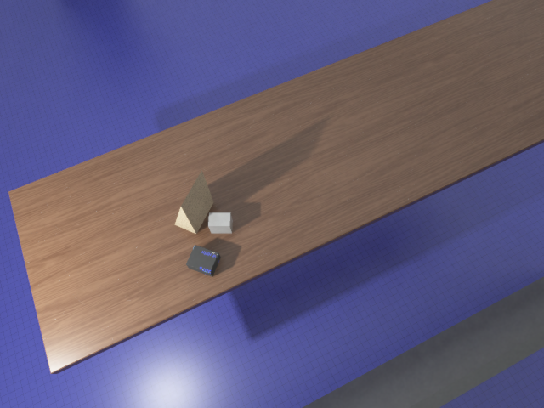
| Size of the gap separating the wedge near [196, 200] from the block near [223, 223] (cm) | 2.0cm |
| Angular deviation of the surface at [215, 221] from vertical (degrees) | 88° |
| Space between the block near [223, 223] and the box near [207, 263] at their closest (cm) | 5.1cm |
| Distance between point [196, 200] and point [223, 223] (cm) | 9.1cm |
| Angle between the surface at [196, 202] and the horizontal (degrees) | 90° |
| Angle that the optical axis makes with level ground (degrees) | 66° |
